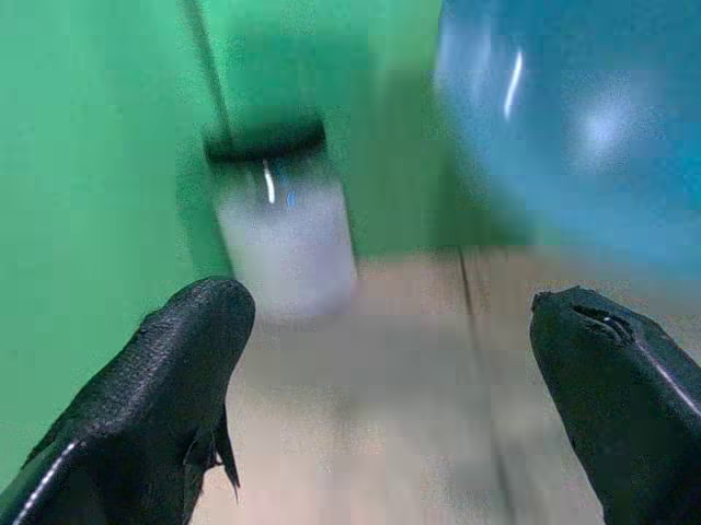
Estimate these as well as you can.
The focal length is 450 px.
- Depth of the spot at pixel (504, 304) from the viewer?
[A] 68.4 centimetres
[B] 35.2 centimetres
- B
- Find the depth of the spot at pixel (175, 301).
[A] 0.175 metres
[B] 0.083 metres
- B
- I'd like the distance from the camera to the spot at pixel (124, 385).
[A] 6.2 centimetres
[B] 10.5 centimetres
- A
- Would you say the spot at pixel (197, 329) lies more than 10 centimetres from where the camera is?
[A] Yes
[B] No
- B
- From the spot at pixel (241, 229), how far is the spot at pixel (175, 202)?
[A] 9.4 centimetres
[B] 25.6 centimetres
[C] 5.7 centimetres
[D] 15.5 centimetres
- C
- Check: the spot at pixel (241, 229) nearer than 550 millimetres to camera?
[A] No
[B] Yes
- B
